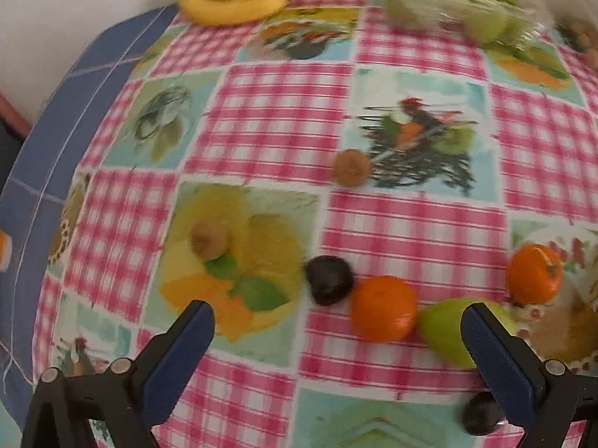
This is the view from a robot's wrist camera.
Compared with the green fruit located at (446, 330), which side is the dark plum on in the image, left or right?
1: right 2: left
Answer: 2
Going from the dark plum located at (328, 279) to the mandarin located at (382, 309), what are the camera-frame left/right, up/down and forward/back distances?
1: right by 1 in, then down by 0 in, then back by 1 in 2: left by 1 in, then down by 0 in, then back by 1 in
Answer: 1
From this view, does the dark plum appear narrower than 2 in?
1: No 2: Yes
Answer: 2
